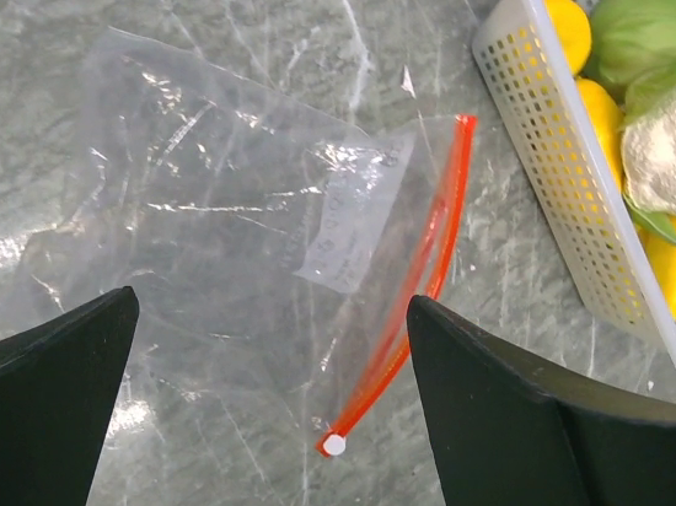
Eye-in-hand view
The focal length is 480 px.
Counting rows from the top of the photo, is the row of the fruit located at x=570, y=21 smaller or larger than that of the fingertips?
Smaller.
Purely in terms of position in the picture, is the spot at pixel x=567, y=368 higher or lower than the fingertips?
Lower.
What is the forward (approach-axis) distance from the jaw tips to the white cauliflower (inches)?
~7.4 inches.
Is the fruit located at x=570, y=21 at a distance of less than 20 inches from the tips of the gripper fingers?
Yes.
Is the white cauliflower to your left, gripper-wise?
No.
